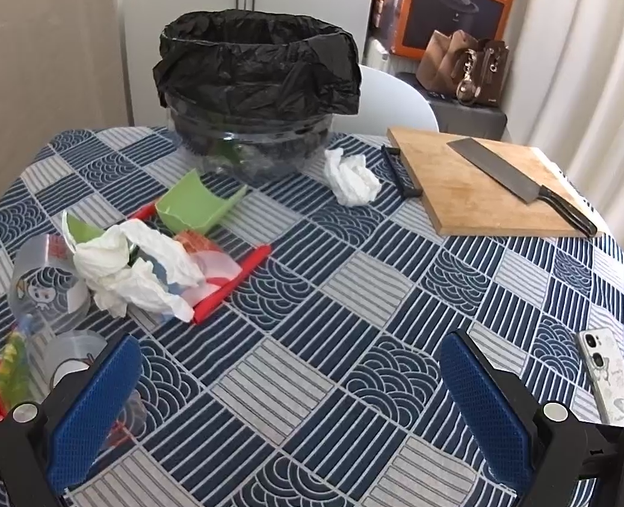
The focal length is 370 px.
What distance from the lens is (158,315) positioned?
31.8 centimetres

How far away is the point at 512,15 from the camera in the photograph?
100.5cm

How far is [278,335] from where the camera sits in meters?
0.325

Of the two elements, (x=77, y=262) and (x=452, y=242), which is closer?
(x=77, y=262)

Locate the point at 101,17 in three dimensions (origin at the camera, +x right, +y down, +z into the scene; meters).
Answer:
(-0.714, -0.805, 0.929)

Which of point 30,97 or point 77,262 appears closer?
point 77,262

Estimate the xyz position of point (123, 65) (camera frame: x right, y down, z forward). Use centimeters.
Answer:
(-77.2, -77.4, 124.5)

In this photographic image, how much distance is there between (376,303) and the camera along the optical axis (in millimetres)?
365

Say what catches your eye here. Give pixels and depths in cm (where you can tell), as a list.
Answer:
- cutting board (485,186): 51.6 cm
- bench (347,312): 35.2 cm
- cleaver (515,174): 54.8 cm
- phone (609,379)

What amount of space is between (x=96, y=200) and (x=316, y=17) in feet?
4.079

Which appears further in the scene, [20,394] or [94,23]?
[94,23]

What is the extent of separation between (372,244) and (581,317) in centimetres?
29.8

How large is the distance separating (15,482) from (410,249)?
1.379 feet

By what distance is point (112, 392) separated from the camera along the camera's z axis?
8.6cm

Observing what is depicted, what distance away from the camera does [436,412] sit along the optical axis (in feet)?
0.943

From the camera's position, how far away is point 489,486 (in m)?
0.239

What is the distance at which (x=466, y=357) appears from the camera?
9.9cm

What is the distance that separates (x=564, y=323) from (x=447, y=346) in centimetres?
37.1
